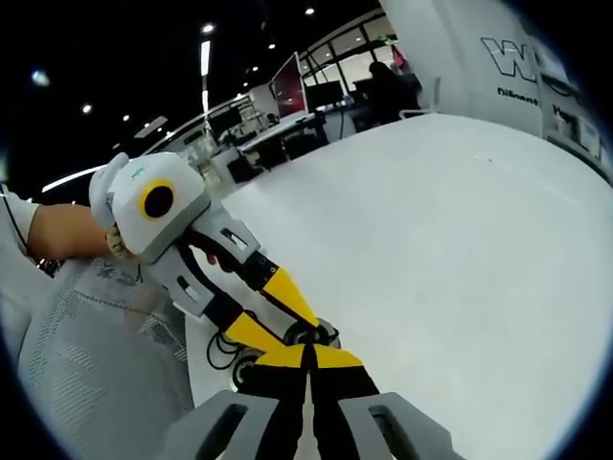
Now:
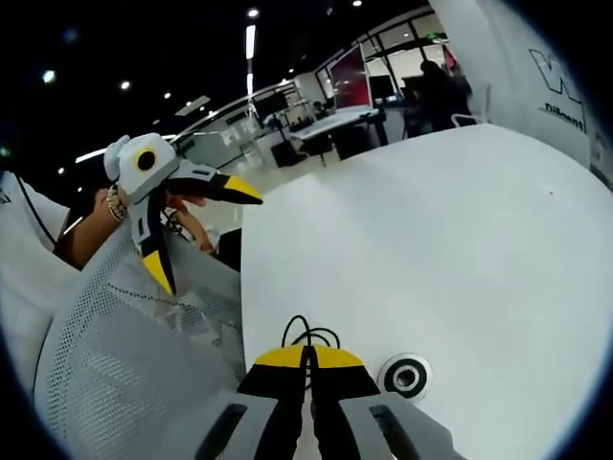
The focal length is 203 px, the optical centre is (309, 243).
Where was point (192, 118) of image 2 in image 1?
[151, 140]
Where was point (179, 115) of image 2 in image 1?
[138, 137]
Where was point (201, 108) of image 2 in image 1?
[159, 129]
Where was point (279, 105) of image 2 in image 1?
[233, 121]
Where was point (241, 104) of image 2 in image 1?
[198, 123]
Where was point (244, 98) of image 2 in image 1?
[200, 116]
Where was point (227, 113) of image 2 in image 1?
[184, 133]
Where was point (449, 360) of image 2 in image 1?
[369, 325]
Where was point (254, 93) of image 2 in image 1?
[210, 110]
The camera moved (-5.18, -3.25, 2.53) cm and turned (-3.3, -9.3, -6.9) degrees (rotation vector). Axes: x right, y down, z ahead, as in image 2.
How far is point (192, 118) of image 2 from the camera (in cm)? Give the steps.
Match in image 1: (151, 140)
Lens distortion: too large to triangulate
Depth by eye ~ 365.7 cm
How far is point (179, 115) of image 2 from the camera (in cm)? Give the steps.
Match in image 1: (138, 137)
Lens distortion: too large to triangulate
Depth by eye ~ 319.7 cm
